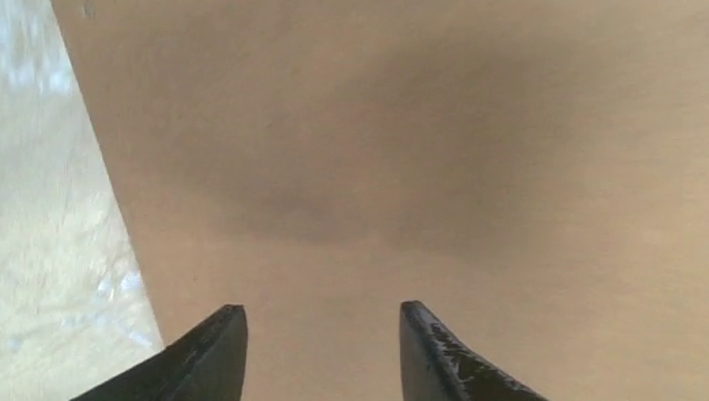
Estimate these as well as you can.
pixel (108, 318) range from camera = 23.2 cm.
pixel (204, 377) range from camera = 10.3 cm.
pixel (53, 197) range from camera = 21.3 cm.
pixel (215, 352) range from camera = 11.2 cm.
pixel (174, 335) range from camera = 23.4 cm.
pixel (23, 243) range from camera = 21.8 cm.
